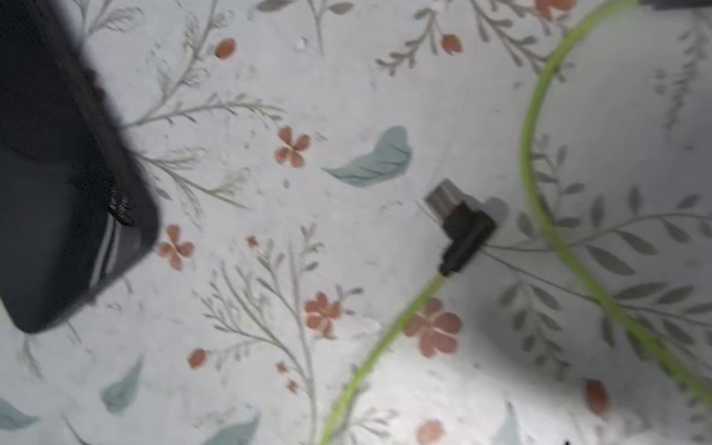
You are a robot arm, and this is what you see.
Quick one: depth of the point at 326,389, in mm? The point at 326,389 sits about 153 mm away.
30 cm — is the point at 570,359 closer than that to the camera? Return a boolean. true
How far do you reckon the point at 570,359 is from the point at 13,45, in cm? It's about 21.0 cm.
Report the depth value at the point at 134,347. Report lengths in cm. I'd estimate 18.4 cm.
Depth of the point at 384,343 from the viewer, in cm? Its depth is about 14.4 cm.
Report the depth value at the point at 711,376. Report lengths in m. 0.106 m.
